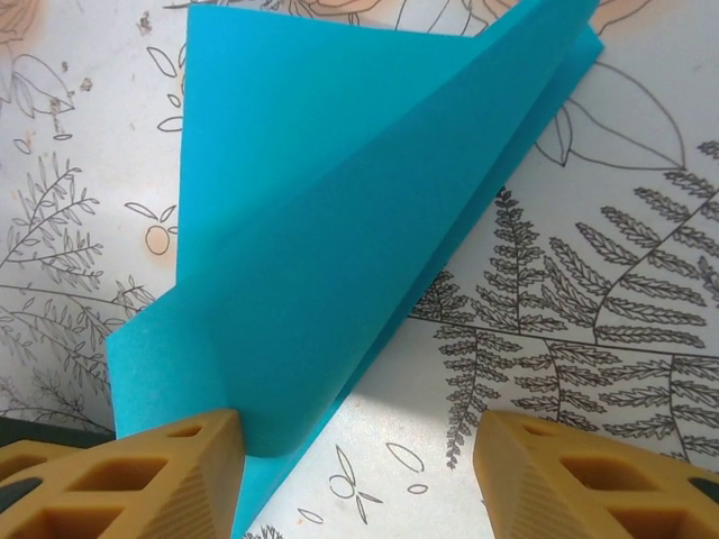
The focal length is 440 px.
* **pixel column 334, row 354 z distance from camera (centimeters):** 9.2
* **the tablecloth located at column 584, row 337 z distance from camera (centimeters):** 8.1
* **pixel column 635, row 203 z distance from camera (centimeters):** 7.4
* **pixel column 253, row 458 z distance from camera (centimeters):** 10.3
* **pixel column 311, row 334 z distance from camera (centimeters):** 8.9
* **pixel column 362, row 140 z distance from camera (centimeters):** 8.7
